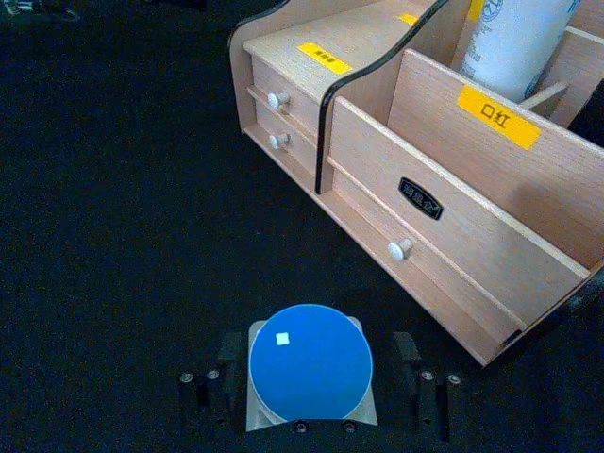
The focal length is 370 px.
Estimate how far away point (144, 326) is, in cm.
23.1
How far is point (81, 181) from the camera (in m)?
0.307
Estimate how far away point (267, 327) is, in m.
0.170
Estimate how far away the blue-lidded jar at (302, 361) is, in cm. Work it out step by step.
True size ≈ 5.3 cm
Endpoints: (248, 364), (372, 359)
Size in pixels = √((372 - 248)² + (364 - 359)²) = 124 px
Depth = focal length × true size / size in pixels = 370 × 5.3 / 124 = 15.8 cm
